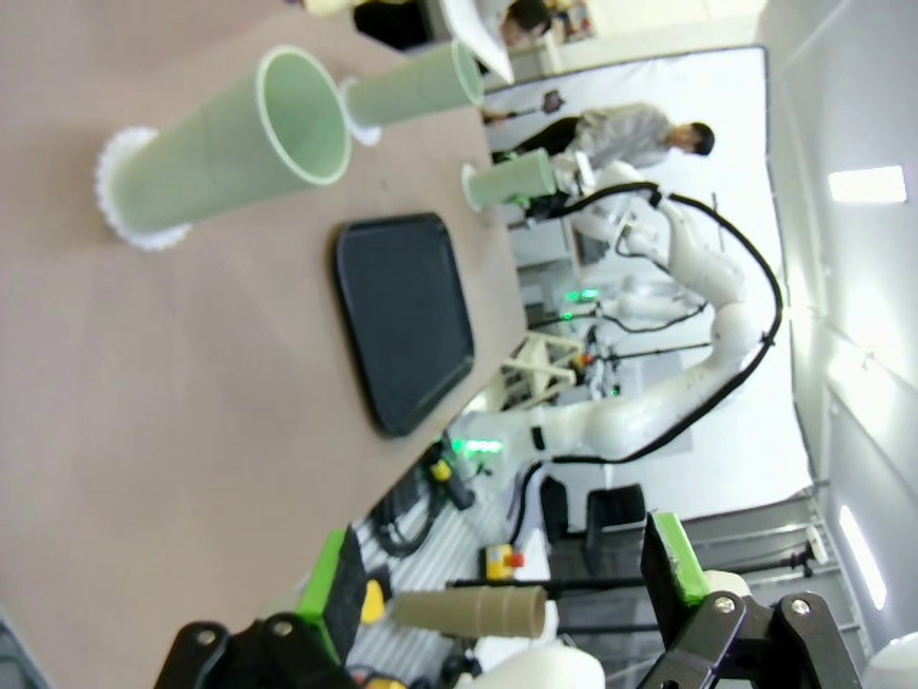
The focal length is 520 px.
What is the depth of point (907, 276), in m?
1.963
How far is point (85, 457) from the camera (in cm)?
26.6
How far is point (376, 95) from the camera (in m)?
0.579
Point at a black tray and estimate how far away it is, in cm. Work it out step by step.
Position in the image: (405, 317)
Edge pixels: (382, 218), (428, 415)
Size in pixels = √((428 - 382)² + (415 - 218)²) = 202 px
Real size ≈ 27.4 cm
Depth = focal length · real size / size in pixels = 520 · 27.4 / 202 = 70.5 cm
